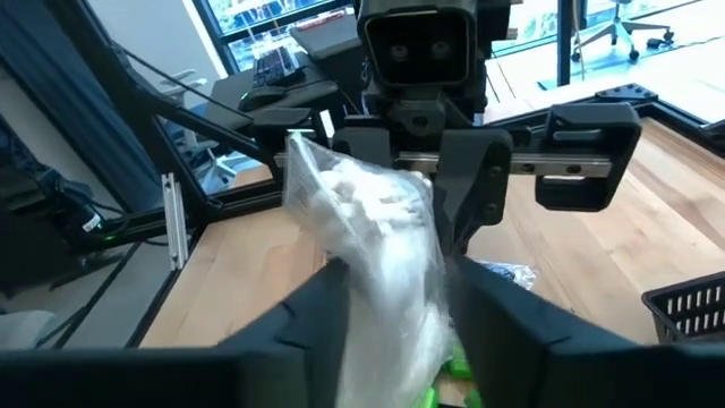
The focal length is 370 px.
forward gap from the fingertips along the gripper's axis to the basket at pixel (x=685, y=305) = 12.6 centimeters
the basket lateral offset from jaws = right 21.9 centimeters
gripper-frame up/down to the basket = down 10.6 centimeters
